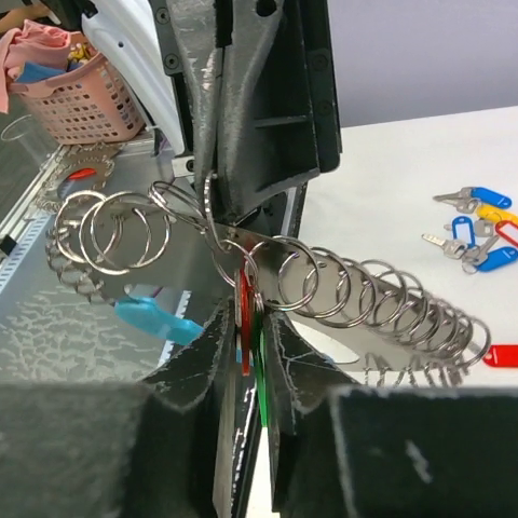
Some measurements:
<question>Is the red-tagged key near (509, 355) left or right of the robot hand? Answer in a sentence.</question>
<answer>To bring the tool in line with the red-tagged key near (509, 355), nudge it right.</answer>
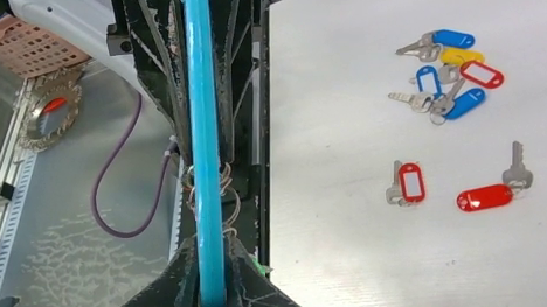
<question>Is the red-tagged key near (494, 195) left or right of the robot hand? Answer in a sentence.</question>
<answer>To bring the tool in line with the red-tagged key near (494, 195), nudge it right.</answer>
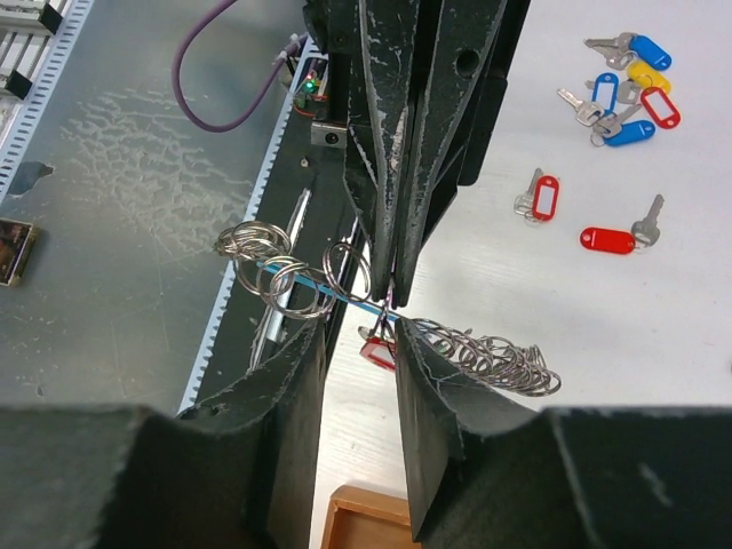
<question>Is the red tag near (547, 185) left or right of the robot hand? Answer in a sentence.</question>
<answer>To bring the tool in line with the red tag near (547, 185), nudge it right.</answer>
